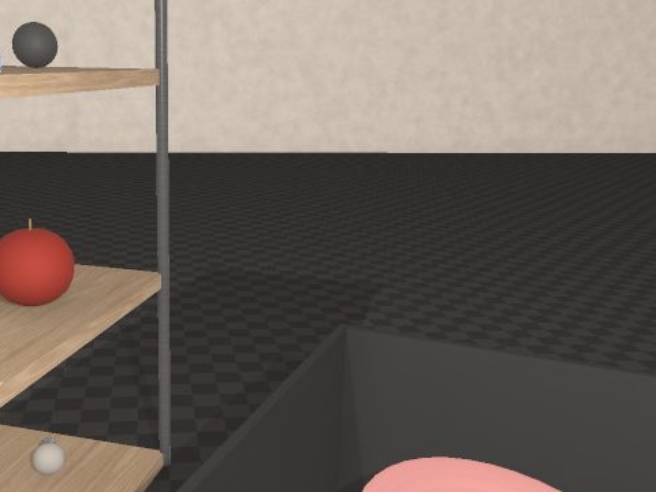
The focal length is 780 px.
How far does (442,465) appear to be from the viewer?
0.678m

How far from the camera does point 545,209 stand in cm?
261.2

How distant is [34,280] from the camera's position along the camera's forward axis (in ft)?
2.224

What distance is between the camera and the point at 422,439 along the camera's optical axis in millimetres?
744

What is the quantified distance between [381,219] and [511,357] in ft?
5.465

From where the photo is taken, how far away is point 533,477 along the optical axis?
71.9 cm

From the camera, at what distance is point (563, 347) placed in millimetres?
1363

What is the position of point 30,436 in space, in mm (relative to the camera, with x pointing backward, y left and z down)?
(-906, 360, 232)

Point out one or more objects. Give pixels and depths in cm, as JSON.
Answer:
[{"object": "ball", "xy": [34, 44], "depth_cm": 70.5}, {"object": "bulb", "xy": [48, 457], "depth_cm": 81.1}]

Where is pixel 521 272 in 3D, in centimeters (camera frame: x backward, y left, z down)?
(-183.0, -43.5, 6.1)

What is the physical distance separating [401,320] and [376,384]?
2.346 ft

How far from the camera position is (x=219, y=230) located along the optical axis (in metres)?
2.124

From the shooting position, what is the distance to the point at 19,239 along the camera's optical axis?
68.4 centimetres
